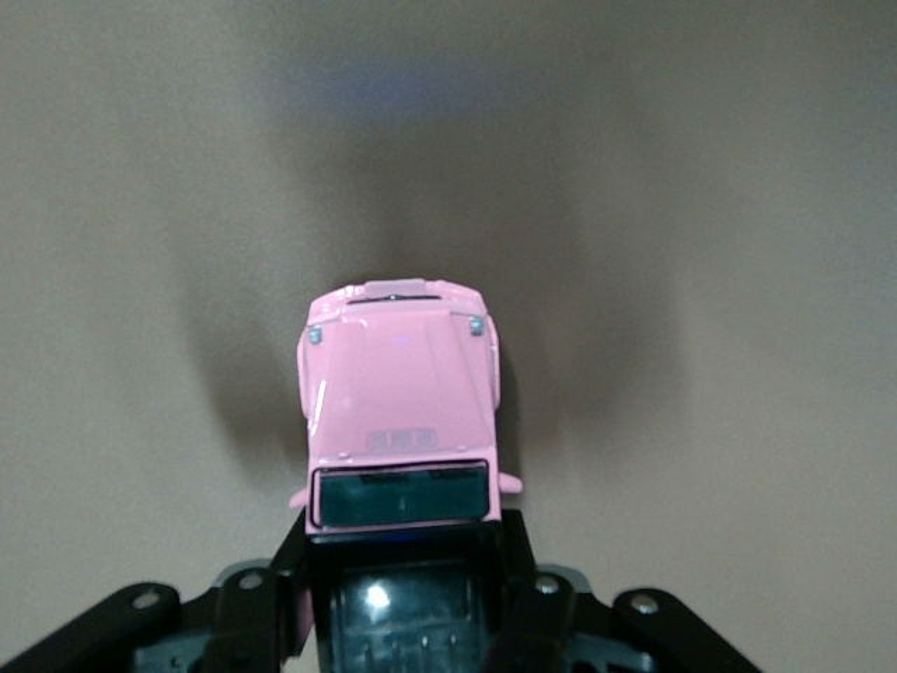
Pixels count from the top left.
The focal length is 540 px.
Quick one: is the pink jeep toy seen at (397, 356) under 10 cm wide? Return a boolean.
True

